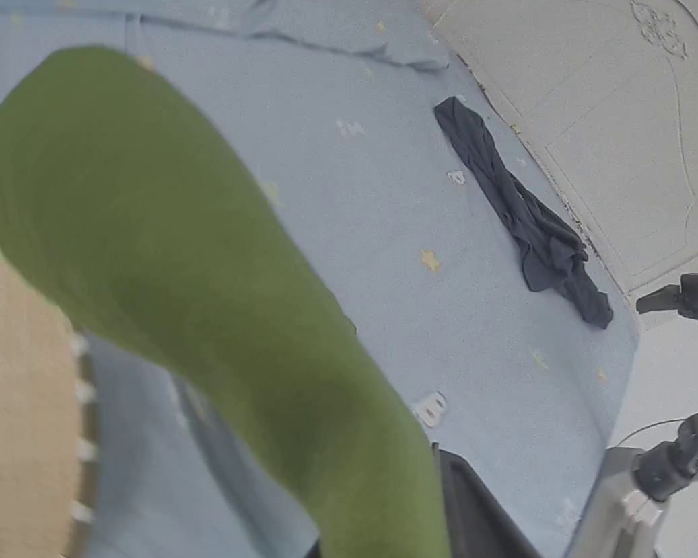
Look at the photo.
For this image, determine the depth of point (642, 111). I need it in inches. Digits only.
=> 27.3
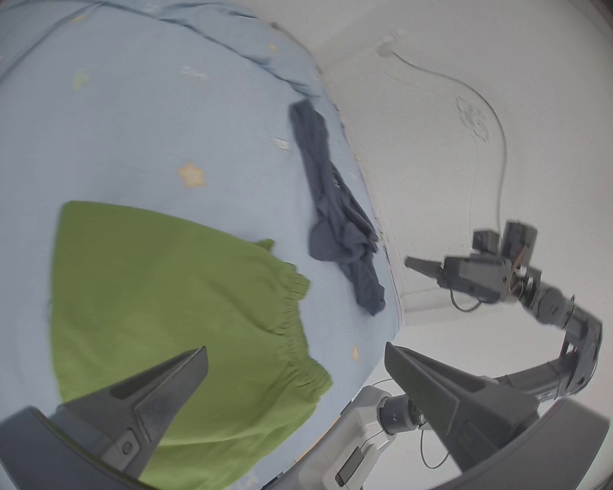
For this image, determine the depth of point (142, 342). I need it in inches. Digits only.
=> 4.6
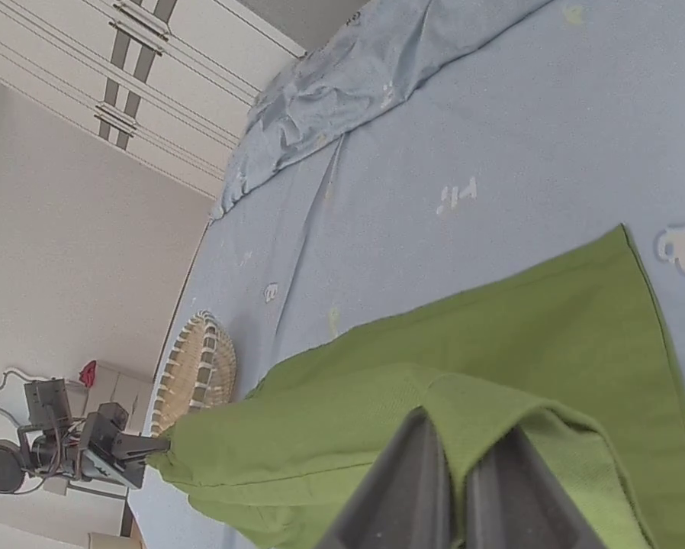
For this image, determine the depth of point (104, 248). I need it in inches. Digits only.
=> 124.8
